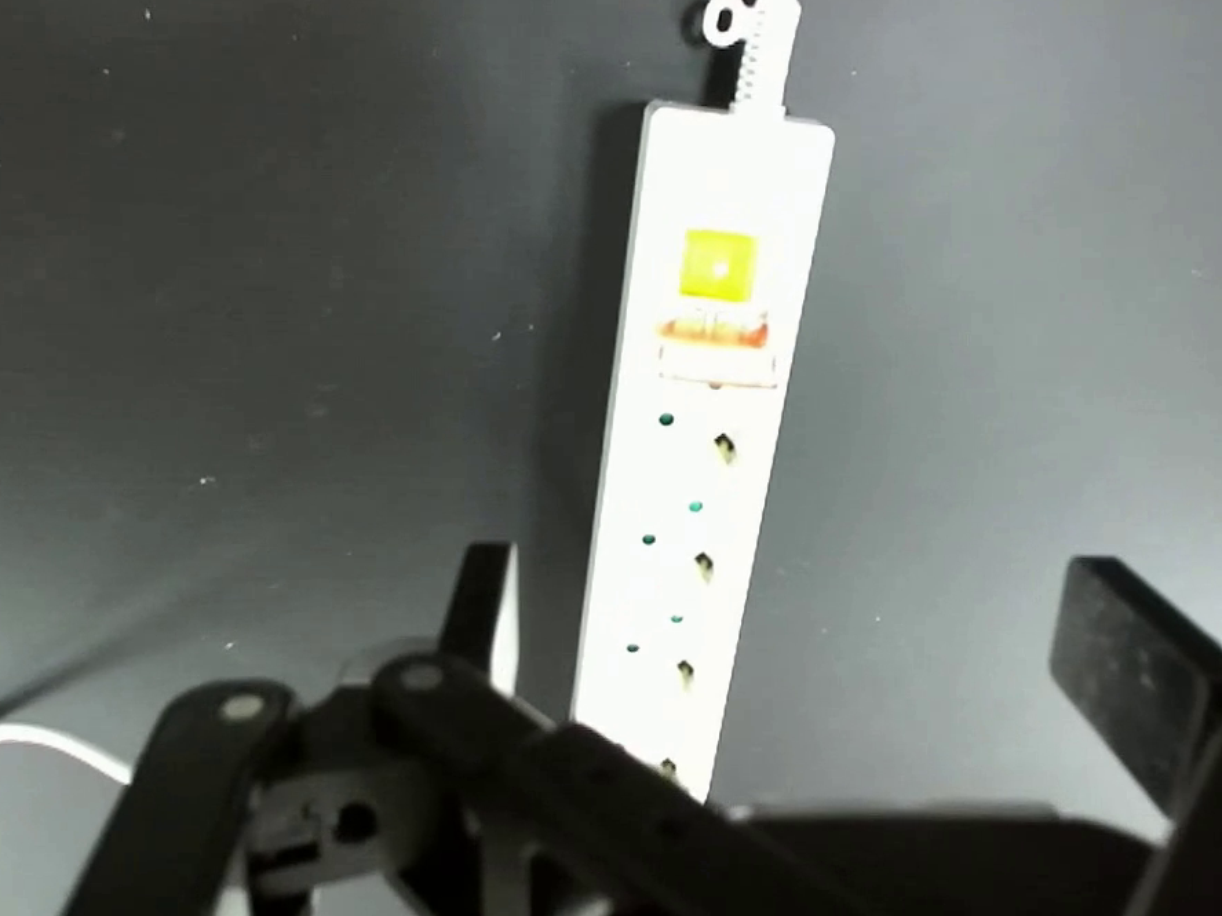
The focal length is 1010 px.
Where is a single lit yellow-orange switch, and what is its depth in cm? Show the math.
Position in the image: (718, 266)
Edge pixels: (684, 261), (755, 270)
Size in pixels = √((755 − 684)² + (270 − 261)²) = 72 px
Real size ≈ 2.0 cm
Depth = focal length × real size ÷ size in pixels = 1010 × 2.0 ÷ 72 = 28.1 cm
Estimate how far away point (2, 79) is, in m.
0.29
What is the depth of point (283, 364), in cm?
32.6
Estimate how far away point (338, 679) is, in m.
0.35
